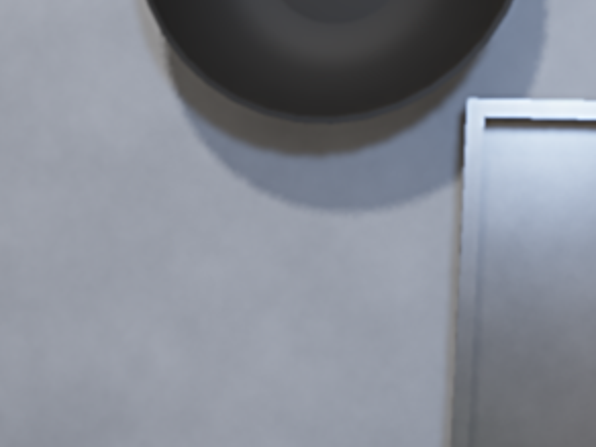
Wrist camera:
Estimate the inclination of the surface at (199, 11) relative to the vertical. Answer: 45 deg.
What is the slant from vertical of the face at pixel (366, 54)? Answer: 64 deg.
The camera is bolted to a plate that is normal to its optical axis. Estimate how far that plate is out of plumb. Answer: 81 deg.
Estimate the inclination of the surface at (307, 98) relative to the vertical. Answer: 39 deg.
